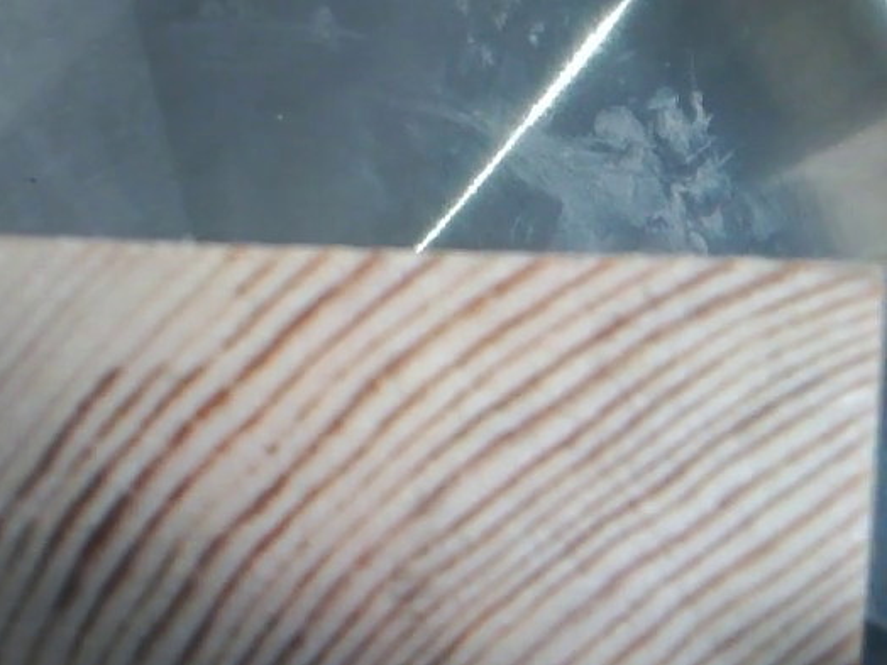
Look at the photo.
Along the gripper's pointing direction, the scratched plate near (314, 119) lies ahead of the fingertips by 0.049 metres.
